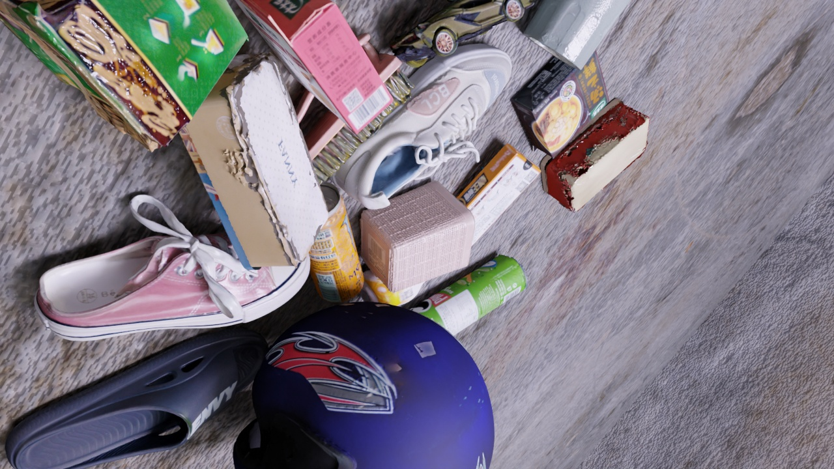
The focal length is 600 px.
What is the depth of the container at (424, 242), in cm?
72.3
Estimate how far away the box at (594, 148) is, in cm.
90.0
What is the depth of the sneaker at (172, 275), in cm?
53.2
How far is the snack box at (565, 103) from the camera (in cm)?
78.8
